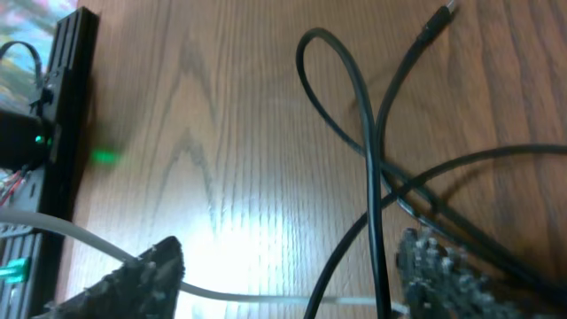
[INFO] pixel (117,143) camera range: 31 cm
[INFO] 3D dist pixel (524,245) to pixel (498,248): 1 cm
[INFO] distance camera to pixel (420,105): 19 cm
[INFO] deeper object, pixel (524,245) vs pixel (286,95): Pixel (286,95)
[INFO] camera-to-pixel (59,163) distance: 32 cm
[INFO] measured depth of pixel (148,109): 30 cm
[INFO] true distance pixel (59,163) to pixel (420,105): 37 cm
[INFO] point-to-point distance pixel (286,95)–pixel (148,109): 16 cm
